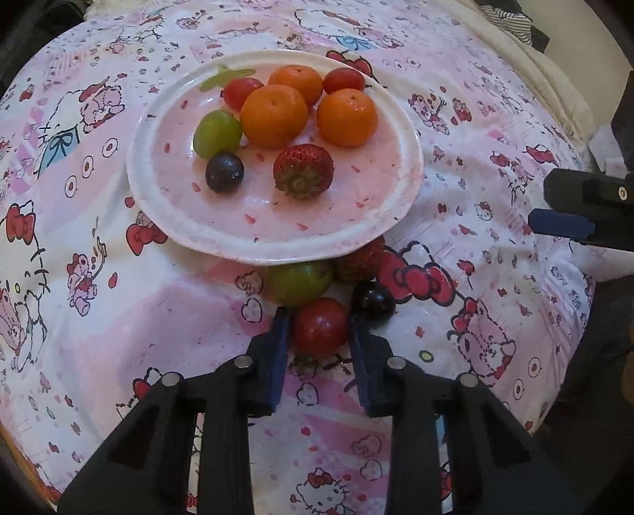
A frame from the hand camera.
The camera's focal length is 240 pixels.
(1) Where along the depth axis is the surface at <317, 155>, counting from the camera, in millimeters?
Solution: 126 mm
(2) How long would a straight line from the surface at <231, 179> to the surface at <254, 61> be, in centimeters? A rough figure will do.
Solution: 13 cm
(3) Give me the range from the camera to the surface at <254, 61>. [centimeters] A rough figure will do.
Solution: 16 cm
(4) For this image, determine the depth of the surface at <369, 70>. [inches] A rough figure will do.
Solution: 7 in
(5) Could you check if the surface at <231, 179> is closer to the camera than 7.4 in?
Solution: yes
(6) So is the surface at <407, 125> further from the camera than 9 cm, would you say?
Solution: yes
